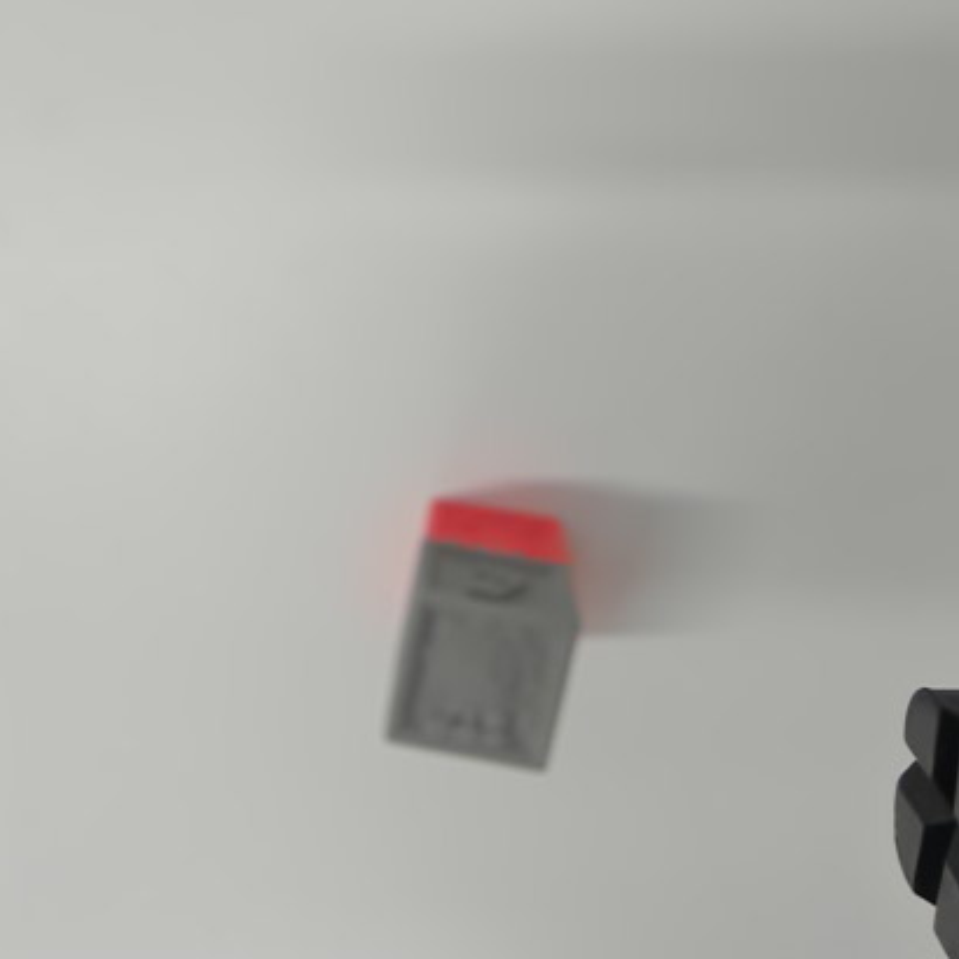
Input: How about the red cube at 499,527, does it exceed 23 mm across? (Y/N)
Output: Y
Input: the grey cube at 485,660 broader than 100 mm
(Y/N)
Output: N
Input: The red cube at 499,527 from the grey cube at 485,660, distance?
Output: Approx. 88 mm
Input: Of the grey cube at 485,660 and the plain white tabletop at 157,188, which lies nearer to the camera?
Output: The grey cube
